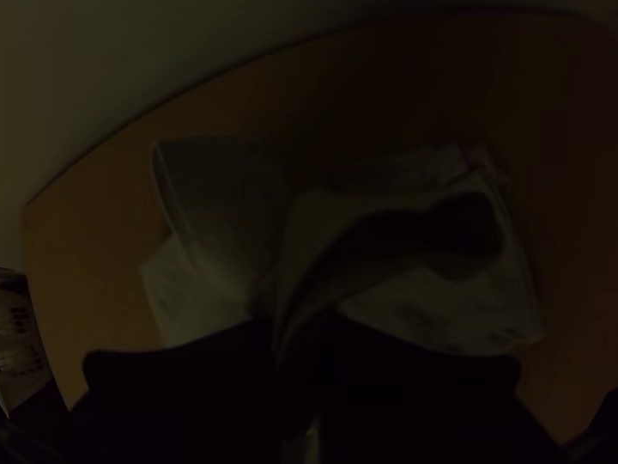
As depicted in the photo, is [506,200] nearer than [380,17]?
Yes

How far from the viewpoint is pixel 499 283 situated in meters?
0.21

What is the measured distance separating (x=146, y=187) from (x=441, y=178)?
0.30 metres

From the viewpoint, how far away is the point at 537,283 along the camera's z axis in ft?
0.78

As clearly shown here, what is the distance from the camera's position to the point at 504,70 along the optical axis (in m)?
0.27

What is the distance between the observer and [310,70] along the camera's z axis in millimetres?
287

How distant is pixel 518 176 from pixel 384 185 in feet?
0.53

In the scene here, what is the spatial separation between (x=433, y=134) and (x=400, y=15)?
0.18 metres

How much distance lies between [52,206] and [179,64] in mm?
274

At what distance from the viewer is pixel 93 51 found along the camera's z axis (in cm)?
20.0

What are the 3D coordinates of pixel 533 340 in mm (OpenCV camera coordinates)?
(232, 110, 225)

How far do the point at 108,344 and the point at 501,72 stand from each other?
582 mm

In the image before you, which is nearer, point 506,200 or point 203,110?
point 506,200

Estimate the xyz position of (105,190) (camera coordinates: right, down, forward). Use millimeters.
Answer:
(-250, -52, 300)

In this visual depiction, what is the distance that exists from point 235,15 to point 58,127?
261 mm

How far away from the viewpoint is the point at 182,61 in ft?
0.92

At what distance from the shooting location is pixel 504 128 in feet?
0.85

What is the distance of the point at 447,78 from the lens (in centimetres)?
27.1

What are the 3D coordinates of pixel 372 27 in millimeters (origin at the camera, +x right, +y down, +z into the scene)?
(77, -243, 286)

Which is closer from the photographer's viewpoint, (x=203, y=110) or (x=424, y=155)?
(x=424, y=155)

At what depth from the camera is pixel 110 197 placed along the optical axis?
298 mm
